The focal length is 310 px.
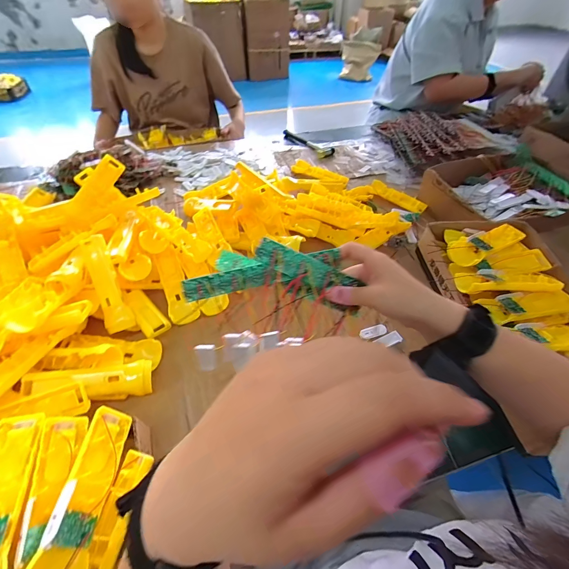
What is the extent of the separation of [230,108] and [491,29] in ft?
3.171

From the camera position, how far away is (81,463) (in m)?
0.315

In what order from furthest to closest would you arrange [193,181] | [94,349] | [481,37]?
1. [481,37]
2. [193,181]
3. [94,349]

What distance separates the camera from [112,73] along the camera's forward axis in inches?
42.21

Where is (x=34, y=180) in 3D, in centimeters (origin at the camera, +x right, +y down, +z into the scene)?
(-70.8, -29.4, 87.2)

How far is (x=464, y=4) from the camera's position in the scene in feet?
3.226

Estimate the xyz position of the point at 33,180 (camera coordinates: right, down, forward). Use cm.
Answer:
(-71.2, -29.5, 87.3)

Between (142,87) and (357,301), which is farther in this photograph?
(142,87)

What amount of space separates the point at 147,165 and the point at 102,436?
0.737m

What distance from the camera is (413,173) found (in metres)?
0.887

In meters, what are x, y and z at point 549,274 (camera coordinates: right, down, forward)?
(0.439, -0.016, 0.511)

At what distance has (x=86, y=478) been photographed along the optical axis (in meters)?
0.311

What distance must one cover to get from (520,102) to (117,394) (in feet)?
4.844

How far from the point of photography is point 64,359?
0.454 meters

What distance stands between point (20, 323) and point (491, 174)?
41.53 inches

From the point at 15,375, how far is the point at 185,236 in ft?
1.082

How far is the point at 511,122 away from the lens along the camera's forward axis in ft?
3.339

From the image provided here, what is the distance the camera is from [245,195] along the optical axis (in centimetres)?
65.7

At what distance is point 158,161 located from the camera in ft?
2.910

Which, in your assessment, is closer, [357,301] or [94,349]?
[357,301]

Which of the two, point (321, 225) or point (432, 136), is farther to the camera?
point (432, 136)

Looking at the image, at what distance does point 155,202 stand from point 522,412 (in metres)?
0.801

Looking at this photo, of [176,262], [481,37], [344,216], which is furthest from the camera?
[481,37]
